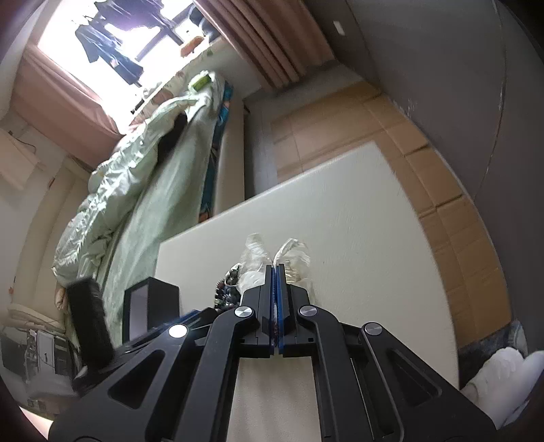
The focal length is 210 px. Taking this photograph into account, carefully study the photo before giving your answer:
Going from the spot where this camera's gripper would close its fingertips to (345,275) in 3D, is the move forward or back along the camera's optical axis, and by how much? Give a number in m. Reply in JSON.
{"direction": "forward", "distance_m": 0.055}

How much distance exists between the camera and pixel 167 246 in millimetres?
388

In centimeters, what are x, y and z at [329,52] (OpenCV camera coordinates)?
(41.7, -121.3, 112.8)

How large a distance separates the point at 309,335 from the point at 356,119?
1.047 m

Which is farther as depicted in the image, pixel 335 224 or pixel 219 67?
pixel 219 67

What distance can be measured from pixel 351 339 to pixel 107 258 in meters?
0.928

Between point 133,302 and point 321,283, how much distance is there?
31.9cm

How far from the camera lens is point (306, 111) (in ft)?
3.694

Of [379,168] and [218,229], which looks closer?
[379,168]

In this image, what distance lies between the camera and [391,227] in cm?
17.7

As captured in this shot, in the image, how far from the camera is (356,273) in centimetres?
18.0

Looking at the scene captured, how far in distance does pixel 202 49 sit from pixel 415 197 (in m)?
1.687

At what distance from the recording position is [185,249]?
0.348 metres

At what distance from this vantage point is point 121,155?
101.7 cm

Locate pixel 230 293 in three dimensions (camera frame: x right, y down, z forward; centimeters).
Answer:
(-4.4, 7.9, 20.7)

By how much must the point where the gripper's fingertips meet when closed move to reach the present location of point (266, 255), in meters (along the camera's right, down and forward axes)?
(-0.006, -0.008, 0.028)

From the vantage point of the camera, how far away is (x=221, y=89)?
3.661 feet

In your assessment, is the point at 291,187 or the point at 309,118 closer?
the point at 291,187

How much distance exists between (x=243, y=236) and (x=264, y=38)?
55.54 inches

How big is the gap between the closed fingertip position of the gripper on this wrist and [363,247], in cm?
10.4

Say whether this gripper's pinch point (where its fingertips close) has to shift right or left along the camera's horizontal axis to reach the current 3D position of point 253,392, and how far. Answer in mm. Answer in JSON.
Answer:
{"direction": "left", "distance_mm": 22}

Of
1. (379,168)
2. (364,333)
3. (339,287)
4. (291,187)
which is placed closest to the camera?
(364,333)

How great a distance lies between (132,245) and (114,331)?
0.262 meters

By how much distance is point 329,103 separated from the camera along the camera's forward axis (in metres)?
1.054

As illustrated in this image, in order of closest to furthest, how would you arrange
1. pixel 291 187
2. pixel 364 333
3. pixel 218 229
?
pixel 364 333
pixel 291 187
pixel 218 229

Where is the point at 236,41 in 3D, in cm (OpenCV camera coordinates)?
(-24.2, -119.3, 101.8)

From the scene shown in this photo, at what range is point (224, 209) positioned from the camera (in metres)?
0.706
